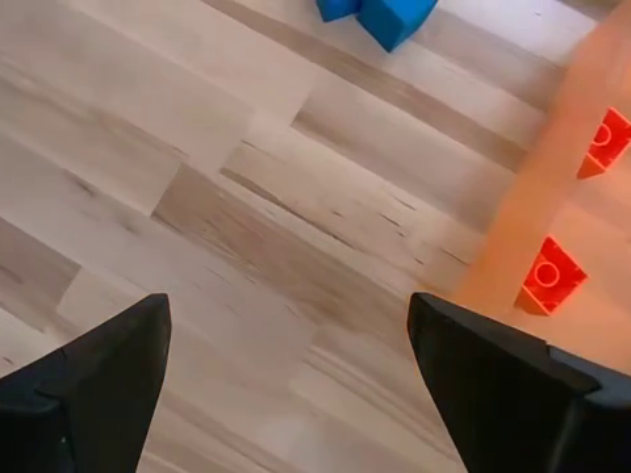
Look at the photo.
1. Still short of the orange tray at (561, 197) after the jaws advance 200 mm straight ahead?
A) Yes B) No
B) No
